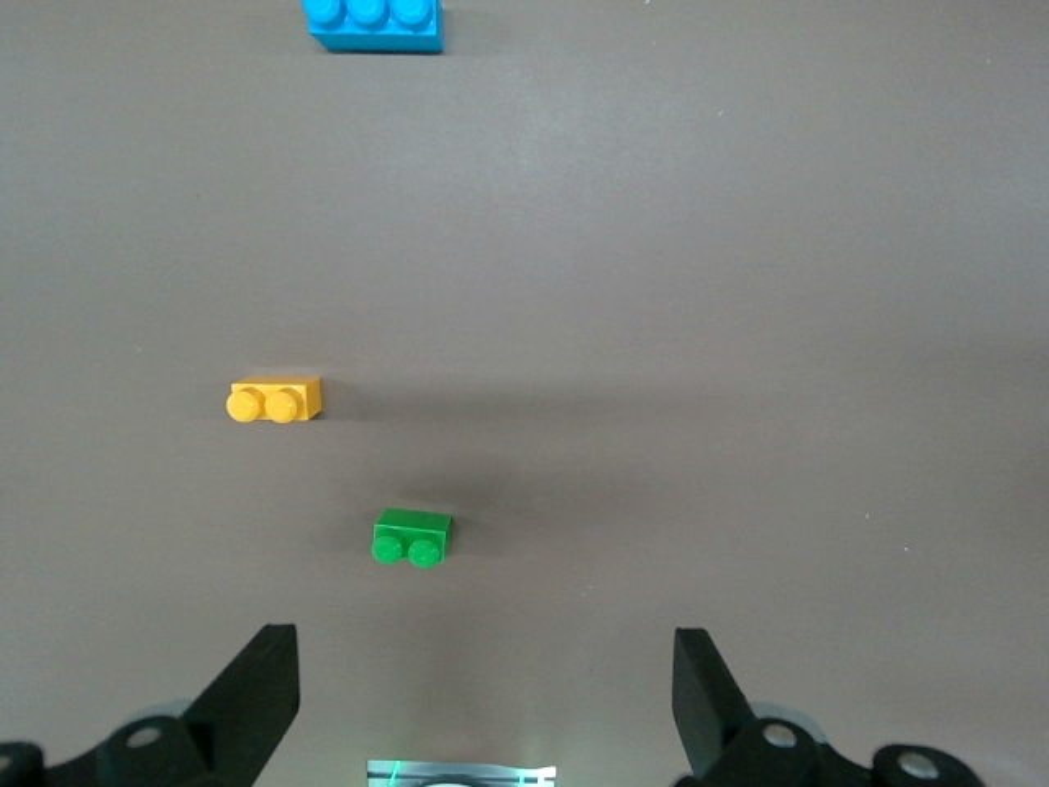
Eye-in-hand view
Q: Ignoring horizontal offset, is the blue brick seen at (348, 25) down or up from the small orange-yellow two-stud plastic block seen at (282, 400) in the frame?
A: up
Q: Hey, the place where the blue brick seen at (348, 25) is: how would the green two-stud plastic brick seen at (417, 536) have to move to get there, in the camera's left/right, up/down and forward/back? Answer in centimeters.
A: 3.5 left / 39.3 up / 9.2 back
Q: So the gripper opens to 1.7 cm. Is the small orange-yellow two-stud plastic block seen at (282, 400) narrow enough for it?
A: No.
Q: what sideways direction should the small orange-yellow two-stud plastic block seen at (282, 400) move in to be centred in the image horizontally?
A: right
